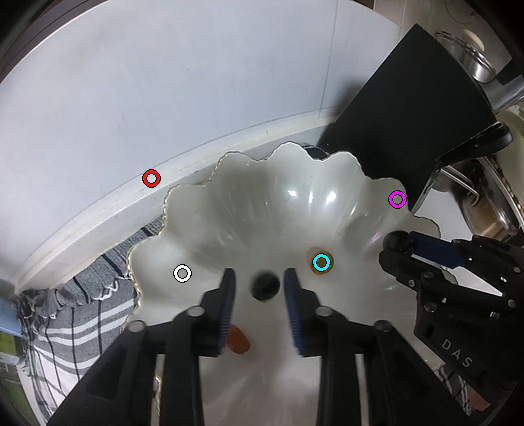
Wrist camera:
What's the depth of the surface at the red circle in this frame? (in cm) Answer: 19.5
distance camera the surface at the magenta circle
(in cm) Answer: 17.2
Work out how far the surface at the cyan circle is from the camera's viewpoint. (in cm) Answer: 17.9
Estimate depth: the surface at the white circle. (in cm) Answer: 16.5
